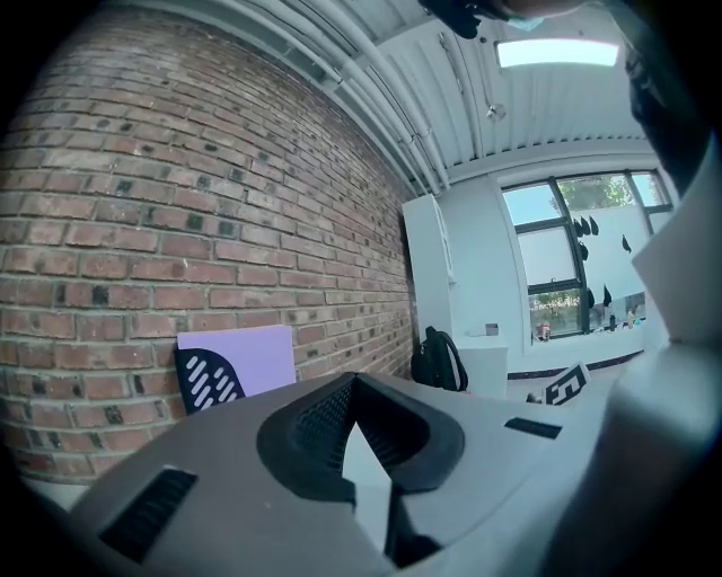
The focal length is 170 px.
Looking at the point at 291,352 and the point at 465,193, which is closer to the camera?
the point at 291,352

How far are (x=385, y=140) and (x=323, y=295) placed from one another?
159.2 centimetres

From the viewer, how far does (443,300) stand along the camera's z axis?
111.7 centimetres

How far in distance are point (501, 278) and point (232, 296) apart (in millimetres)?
2495

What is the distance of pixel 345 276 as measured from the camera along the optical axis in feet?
2.362

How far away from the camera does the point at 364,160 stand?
1.045 metres

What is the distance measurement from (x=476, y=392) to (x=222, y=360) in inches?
52.89

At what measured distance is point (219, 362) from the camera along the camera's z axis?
0.248m

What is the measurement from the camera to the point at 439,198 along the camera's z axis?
221.8 cm

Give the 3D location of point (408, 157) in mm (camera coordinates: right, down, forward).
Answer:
(521, -1397, 1517)

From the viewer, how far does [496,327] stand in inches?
47.56

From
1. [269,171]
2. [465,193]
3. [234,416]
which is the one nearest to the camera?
[234,416]

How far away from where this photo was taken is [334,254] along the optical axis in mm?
679

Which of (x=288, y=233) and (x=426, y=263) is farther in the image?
(x=426, y=263)

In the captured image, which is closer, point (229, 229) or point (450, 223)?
point (229, 229)

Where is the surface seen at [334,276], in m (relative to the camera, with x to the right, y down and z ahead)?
(-0.101, -0.044, 0.662)

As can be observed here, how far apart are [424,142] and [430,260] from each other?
1.175 metres

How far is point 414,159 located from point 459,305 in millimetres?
1820

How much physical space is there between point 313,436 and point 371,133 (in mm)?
1819

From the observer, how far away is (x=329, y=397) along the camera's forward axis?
0.078 meters

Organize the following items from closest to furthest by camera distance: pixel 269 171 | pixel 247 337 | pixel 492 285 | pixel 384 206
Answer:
1. pixel 247 337
2. pixel 269 171
3. pixel 384 206
4. pixel 492 285

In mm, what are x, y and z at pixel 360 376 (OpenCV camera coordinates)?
(0, 55, 98)

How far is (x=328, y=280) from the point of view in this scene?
0.634 metres
